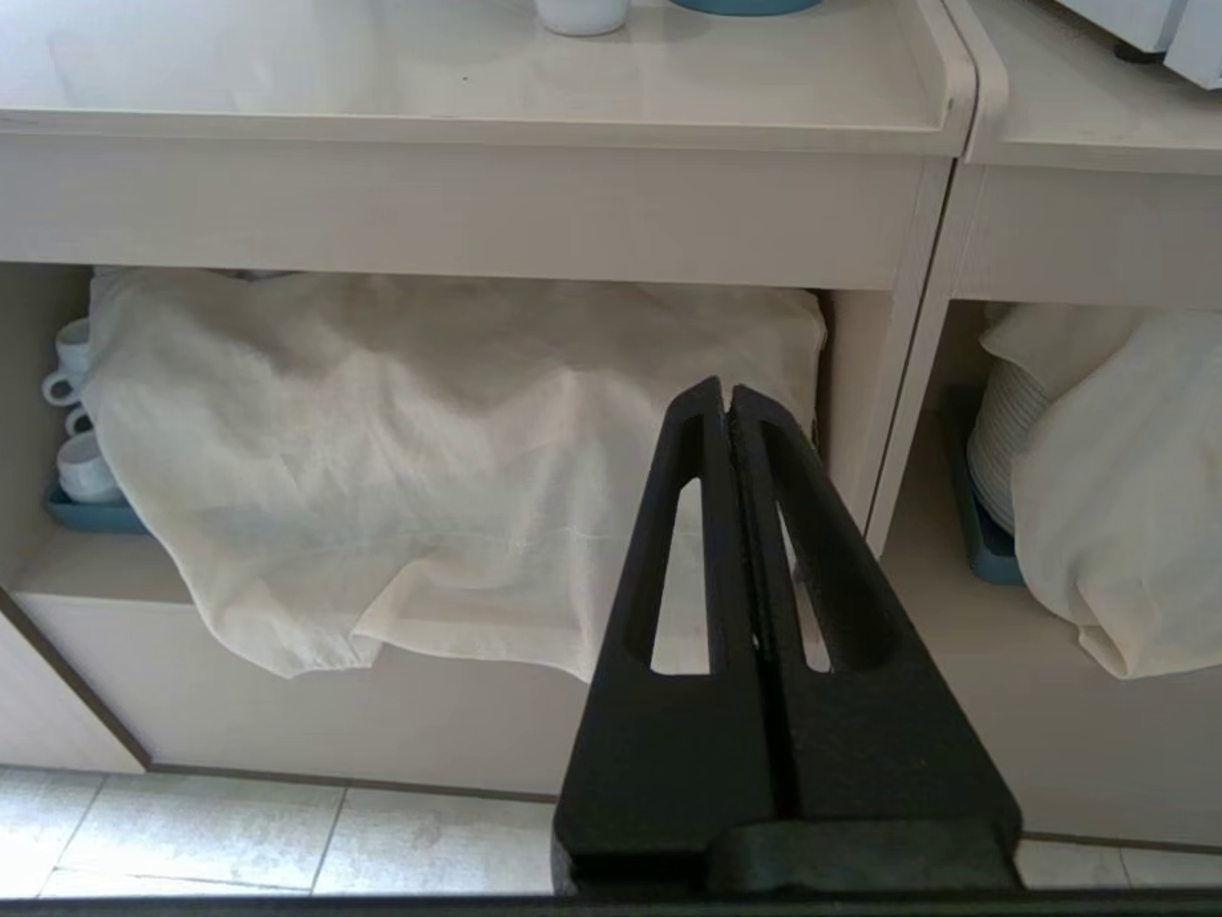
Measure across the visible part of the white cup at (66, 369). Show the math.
Physical size ≈ 9.6 cm
Edge pixels: (57, 406), (81, 319)
Size in pixels = √((81 - 57)² + (406 - 319)²) = 90 px
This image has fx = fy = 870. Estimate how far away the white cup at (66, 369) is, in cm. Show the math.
Distance = focal length × physical size / size in pixels = 870 × 9.6 / 90 = 92.8 cm
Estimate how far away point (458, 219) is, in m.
0.506
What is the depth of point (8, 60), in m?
0.531
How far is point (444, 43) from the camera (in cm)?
54.8
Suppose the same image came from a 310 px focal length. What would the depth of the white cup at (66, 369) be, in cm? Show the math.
Distance = focal length × physical size / size in pixels = 310 × 9.6 / 90 = 33.1 cm
